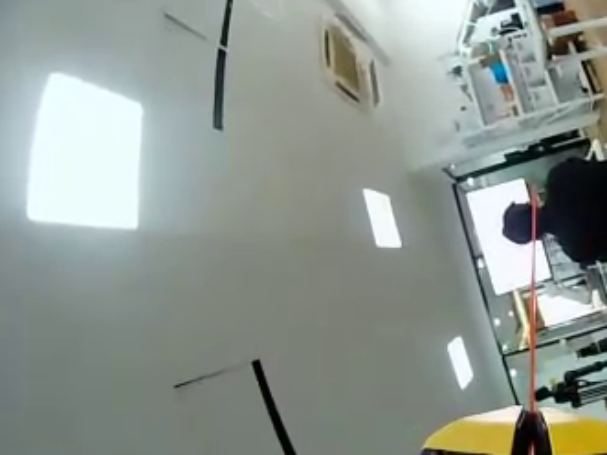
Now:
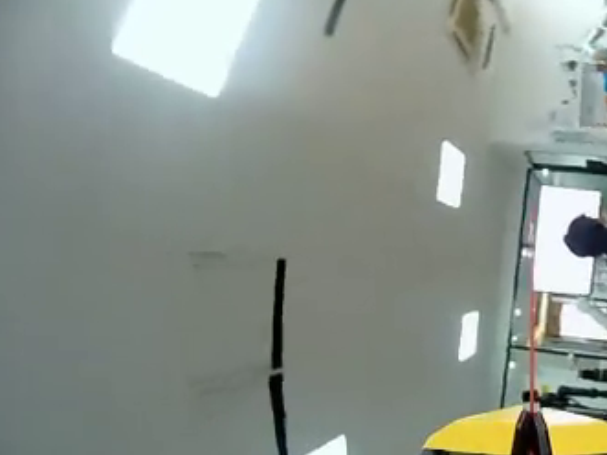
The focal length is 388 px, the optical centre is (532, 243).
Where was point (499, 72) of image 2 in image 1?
[392, 103]
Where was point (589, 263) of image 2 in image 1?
[537, 247]
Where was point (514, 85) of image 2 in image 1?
[410, 110]
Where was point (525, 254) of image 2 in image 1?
[480, 265]
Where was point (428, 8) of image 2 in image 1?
[303, 68]
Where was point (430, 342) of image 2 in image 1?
[424, 384]
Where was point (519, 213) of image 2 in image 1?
[461, 229]
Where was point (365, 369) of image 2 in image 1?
[377, 431]
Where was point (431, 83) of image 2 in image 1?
[332, 138]
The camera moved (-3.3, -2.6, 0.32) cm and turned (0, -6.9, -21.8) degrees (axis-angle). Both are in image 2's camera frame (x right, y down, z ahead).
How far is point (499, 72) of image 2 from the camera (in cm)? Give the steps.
Same point in image 1: (392, 103)
Lens distortion: too large to triangulate
Depth ≈ 481.6 cm
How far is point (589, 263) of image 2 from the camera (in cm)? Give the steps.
Same point in image 1: (537, 247)
Lens distortion: small
Without the rotation = (537, 247) rotated by (0, 6.9, 21.8) degrees = (581, 257)
Shift in x = 581 − 589 = -8 px, too small to triangulate
Depth ≈ 221.0 cm
